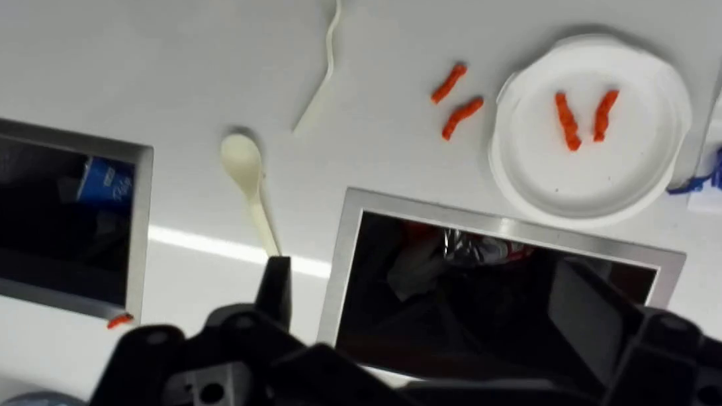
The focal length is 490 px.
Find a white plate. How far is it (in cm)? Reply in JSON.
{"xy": [582, 188], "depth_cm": 39.9}
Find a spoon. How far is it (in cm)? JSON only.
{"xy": [238, 148], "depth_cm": 43.4}
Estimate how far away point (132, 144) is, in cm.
45.2
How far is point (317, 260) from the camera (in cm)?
44.9
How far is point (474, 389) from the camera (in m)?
0.096
